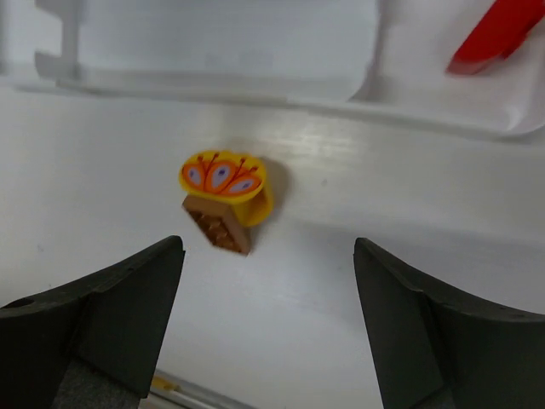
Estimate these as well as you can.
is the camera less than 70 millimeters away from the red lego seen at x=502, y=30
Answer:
no
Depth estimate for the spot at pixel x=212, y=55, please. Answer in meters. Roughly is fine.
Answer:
around 0.25 meters
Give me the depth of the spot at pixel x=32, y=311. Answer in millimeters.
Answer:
around 67 millimeters
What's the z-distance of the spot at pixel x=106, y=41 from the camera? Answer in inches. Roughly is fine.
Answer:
around 11 inches
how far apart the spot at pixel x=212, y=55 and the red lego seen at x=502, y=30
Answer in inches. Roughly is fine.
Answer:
around 7 inches
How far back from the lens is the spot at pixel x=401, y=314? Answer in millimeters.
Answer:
around 92 millimeters
